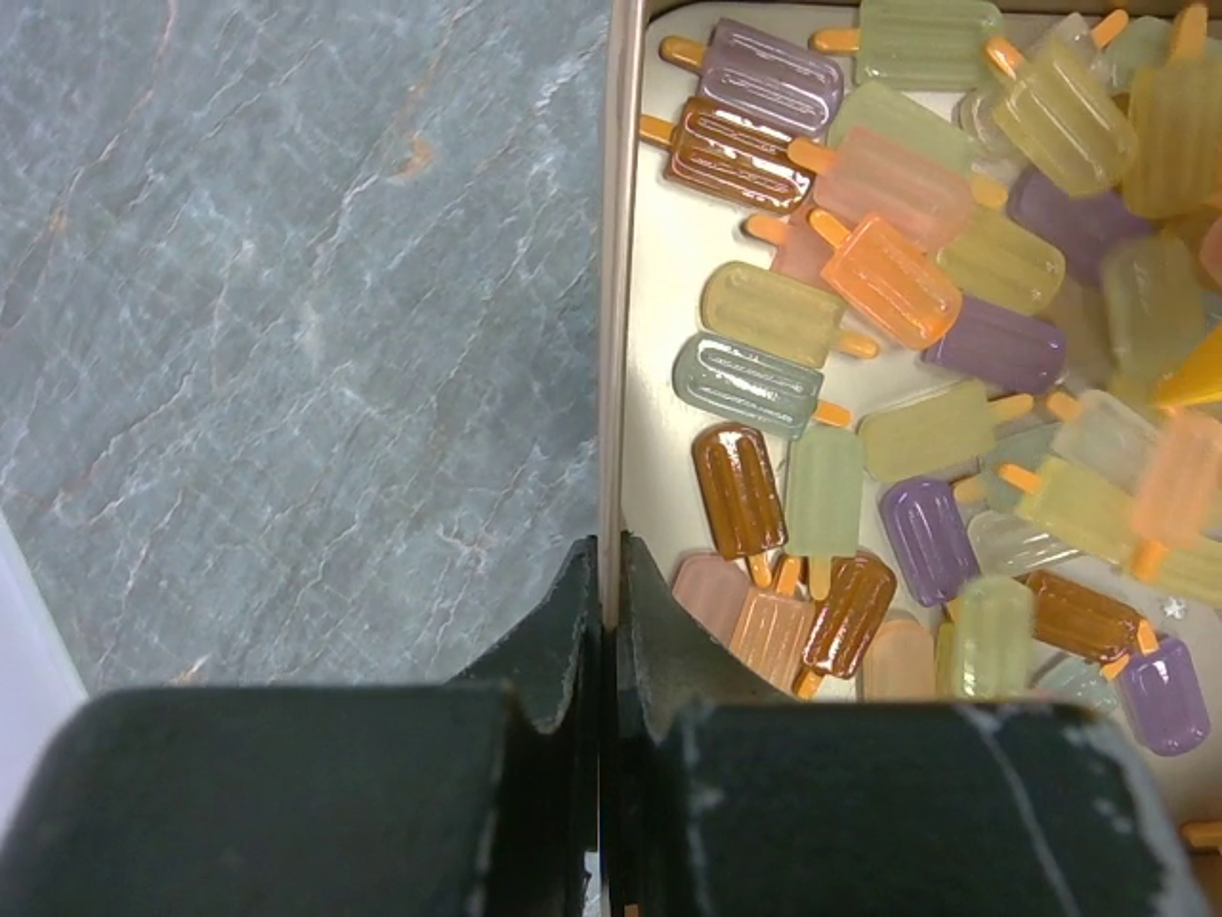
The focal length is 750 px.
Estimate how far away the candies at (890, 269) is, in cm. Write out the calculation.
True span ≈ 1.5 cm
Opposite edges: (857, 308), (912, 245)
Span in the image = √((912 - 857)² + (308 - 245)²) = 84 px
Depth = focal length · true span / span in the image = 750 · 1.5 / 84 = 13.4 cm
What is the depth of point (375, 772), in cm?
3.2
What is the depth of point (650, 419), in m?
0.153
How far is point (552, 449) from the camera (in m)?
0.257
